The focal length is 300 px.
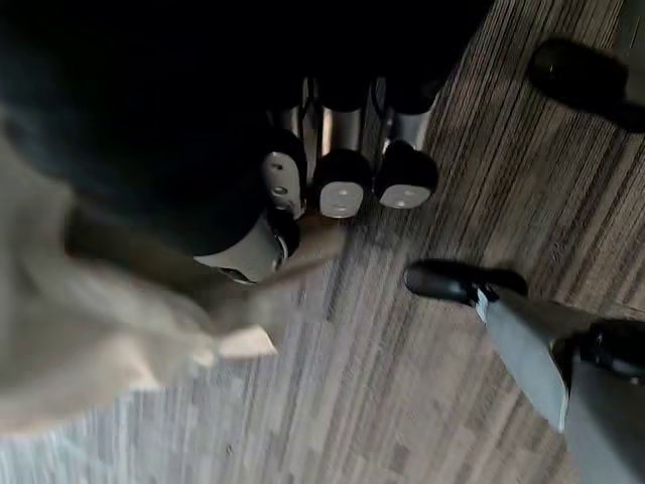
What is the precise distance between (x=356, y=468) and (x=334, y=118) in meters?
0.802

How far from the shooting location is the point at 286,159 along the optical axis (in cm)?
10.6

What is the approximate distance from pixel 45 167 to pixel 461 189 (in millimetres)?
550

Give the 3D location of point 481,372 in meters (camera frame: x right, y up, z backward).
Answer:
(0.313, -0.223, -0.572)

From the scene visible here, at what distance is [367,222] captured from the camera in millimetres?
576

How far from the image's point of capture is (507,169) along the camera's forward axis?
1.615ft

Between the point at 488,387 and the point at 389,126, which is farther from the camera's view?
the point at 488,387

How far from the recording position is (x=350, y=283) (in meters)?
0.612

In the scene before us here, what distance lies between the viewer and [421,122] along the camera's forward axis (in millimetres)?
95

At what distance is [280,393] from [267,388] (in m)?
0.035

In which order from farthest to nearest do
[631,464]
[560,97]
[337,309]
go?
1. [337,309]
2. [560,97]
3. [631,464]

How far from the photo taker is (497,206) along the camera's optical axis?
508 mm

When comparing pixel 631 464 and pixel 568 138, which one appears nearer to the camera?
pixel 631 464

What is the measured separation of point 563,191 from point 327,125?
529 mm

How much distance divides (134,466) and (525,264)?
49.78 inches

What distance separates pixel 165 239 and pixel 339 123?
0.259 ft

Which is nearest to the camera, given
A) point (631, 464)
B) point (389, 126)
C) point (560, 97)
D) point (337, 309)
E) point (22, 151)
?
point (22, 151)

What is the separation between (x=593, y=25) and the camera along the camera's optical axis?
16.34 inches

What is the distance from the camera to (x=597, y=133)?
0.448 metres

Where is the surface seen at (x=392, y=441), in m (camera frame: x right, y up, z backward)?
(0.169, -0.405, -0.659)

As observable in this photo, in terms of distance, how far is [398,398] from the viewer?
0.634 meters

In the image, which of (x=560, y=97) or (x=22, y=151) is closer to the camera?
(x=22, y=151)

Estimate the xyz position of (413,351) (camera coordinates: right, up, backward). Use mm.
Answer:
(196, -192, -601)
